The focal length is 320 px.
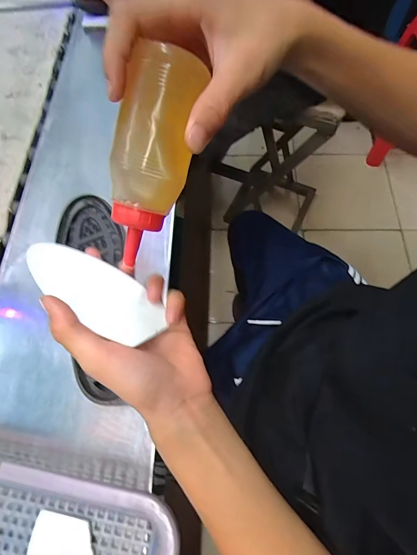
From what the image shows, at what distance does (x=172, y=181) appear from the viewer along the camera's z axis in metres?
0.209

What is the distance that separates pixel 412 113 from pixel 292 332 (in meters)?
0.250

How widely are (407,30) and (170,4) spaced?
4.656ft

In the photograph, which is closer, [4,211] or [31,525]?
[31,525]

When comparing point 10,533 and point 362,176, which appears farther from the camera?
point 362,176

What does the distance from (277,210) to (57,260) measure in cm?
122.7

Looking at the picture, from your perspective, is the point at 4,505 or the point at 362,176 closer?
the point at 4,505

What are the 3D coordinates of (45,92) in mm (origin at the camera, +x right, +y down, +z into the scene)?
(-305, -347, 601)

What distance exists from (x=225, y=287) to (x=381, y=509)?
1.093 meters

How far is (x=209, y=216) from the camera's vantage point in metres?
1.269

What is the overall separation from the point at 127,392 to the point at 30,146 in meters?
0.508

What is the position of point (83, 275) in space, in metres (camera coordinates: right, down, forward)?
(-0.104, -0.001, 0.268)

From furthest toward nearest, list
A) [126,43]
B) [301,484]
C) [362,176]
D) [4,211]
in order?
[362,176]
[4,211]
[301,484]
[126,43]

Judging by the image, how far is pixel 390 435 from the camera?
0.185m

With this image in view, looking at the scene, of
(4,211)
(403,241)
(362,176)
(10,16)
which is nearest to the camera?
(4,211)

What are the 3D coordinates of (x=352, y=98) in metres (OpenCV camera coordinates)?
(0.126, -0.157, 0.280)

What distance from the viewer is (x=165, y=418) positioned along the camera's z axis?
0.220m

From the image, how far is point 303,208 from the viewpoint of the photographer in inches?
53.78

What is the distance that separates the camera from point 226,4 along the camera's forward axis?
0.634ft

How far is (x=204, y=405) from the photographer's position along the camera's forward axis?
0.239 metres

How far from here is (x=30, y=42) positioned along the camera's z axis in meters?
0.647

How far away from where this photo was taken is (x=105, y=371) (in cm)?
21.4

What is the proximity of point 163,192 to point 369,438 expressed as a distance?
0.202m
